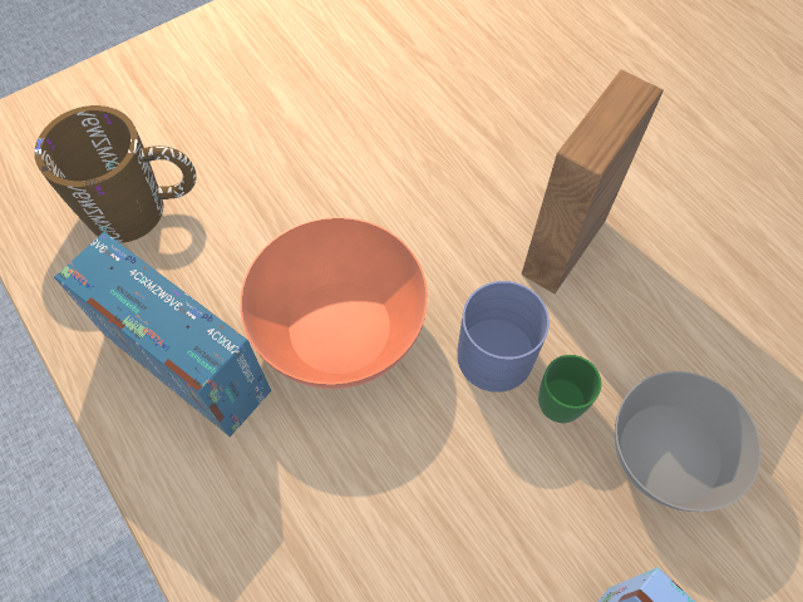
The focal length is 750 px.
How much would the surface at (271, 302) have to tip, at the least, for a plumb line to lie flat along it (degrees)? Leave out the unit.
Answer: 35
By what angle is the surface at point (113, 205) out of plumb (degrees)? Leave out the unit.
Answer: 3
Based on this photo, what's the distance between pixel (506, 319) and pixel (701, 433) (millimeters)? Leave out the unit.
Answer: 153
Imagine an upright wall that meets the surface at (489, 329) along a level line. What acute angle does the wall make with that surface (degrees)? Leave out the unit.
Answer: 90
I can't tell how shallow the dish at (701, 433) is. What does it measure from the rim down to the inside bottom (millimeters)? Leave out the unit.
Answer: 34
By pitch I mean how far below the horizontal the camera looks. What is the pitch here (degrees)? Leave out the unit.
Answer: 63
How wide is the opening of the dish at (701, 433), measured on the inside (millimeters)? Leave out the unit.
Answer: 88
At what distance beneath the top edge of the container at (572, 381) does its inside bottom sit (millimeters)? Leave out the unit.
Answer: 37
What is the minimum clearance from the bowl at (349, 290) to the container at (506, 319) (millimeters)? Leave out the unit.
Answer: 24
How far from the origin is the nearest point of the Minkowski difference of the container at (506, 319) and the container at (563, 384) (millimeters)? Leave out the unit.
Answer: 9
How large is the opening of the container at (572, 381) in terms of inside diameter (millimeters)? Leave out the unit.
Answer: 34
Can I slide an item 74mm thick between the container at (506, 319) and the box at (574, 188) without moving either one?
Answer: no
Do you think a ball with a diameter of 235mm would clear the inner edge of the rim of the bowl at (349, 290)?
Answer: no
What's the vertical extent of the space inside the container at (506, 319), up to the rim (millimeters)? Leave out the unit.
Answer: 56
